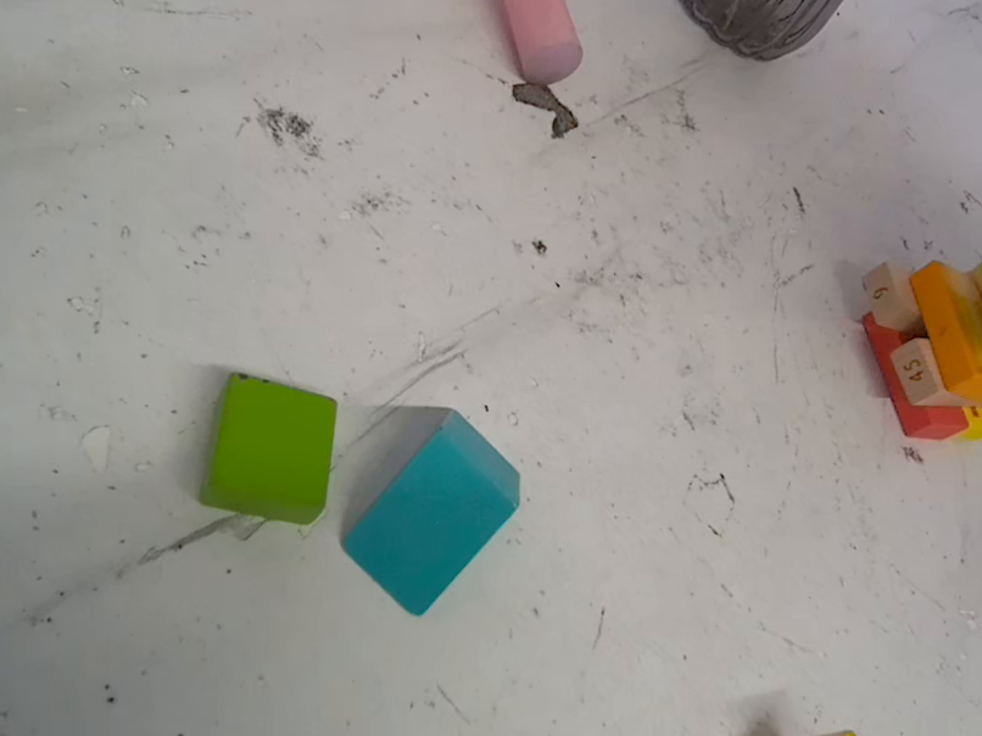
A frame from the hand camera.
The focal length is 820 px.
Operator: is a 60 mm opening between the fingers wide enough for the green block at 271,458? Return a boolean.
Robot: true
Operator: which way should the green block at 271,458 move sideways to be horizontally centered in the image? one word please.
Robot: right
